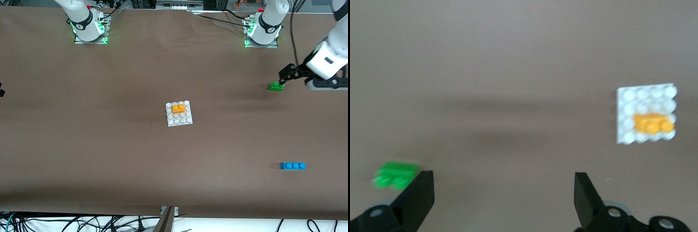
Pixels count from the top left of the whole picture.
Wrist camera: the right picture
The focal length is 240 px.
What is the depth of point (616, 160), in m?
0.558
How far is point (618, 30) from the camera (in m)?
0.508
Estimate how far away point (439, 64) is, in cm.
48.4
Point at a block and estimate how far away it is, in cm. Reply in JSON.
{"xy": [654, 123], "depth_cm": 51.2}
